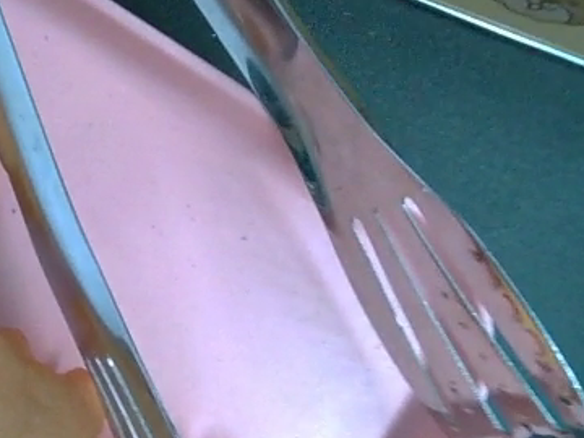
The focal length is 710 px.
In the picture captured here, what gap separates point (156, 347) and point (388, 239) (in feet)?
0.169

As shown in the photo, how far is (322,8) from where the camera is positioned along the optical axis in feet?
0.499

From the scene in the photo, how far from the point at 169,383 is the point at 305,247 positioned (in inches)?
1.56

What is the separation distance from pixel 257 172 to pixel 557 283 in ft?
0.240

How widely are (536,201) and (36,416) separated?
0.116 metres

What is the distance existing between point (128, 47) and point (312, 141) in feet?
0.139

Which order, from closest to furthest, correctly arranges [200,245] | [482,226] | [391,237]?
1. [391,237]
2. [200,245]
3. [482,226]

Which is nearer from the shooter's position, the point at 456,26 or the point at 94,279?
the point at 94,279

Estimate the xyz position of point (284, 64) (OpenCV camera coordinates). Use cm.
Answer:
(-0.2, -2.5, 11.6)

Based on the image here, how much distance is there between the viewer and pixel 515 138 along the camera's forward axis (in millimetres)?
165

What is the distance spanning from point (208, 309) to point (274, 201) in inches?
1.02

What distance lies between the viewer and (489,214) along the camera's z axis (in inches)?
6.43

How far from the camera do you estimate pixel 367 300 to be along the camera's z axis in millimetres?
135

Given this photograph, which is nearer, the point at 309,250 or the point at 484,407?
the point at 484,407

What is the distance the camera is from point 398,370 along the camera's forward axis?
0.155 metres

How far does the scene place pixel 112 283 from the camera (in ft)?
0.450

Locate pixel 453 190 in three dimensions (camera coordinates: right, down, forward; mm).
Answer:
(34, -6, 161)

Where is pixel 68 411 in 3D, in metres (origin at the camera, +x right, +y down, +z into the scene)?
(-0.041, 0.035, 0.124)

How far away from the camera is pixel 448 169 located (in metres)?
0.161

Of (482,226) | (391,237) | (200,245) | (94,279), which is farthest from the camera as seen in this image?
(482,226)

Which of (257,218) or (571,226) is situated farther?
(571,226)

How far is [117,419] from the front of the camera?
4.06 inches

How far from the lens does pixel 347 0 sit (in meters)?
0.154
